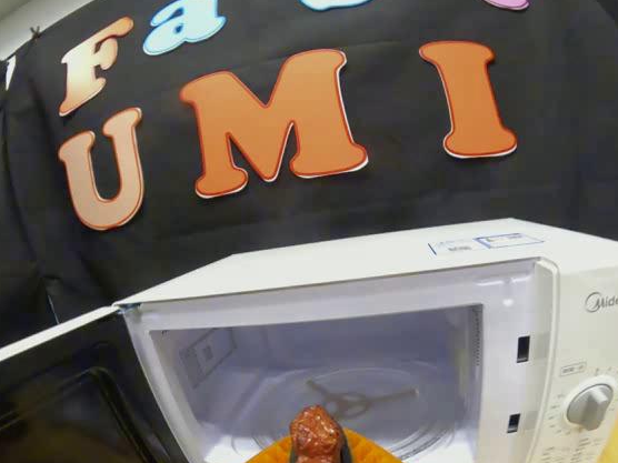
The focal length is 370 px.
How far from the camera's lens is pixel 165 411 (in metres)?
0.269

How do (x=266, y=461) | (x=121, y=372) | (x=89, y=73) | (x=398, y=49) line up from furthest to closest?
(x=89, y=73), (x=398, y=49), (x=121, y=372), (x=266, y=461)

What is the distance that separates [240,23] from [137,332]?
762mm

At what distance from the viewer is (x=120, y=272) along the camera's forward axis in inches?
30.18

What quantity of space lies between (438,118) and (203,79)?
0.498 meters

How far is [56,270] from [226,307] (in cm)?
78.6

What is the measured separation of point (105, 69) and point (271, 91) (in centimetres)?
48.7

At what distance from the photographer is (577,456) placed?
0.545 ft

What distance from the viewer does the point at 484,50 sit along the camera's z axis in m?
0.597

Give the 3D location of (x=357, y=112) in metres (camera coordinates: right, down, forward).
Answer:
(0.093, -0.269, 0.659)

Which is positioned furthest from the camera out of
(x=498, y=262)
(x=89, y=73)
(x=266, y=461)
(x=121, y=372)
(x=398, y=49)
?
(x=89, y=73)

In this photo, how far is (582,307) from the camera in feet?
0.564

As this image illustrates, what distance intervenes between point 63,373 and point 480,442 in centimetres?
33.7

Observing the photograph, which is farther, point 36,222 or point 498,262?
point 36,222

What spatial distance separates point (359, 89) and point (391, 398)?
62.0 centimetres

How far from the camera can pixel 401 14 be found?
619mm

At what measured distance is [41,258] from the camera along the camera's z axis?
74.1 cm

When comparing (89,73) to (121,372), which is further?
(89,73)

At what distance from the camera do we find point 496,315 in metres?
0.211

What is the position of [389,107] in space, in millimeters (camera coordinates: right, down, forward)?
(156, -283, 648)

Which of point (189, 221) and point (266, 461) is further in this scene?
point (189, 221)

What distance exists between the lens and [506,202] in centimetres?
62.6

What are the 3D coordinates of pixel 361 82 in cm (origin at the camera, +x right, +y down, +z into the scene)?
(10.3, -34.5, 65.0)
